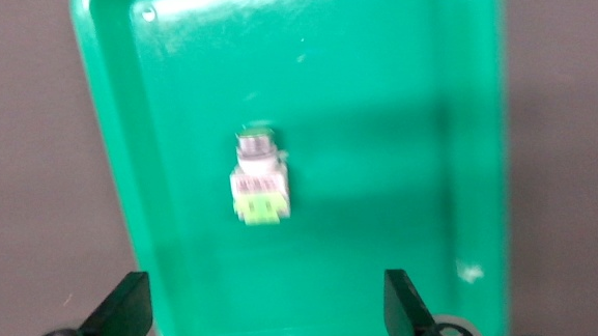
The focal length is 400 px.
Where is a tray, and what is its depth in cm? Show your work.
Location: (374, 101)
Endpoints: (116, 186), (505, 118)
Size in the image = sqrt((505 - 116)**2 + (186 - 118)**2) = 395 px
Real size ~ 26.5 cm
Distance = focal length * real size / size in the image = 400 * 26.5 / 395 = 26.8 cm
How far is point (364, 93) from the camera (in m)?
0.284
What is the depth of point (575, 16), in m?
0.267
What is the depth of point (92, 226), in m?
0.320
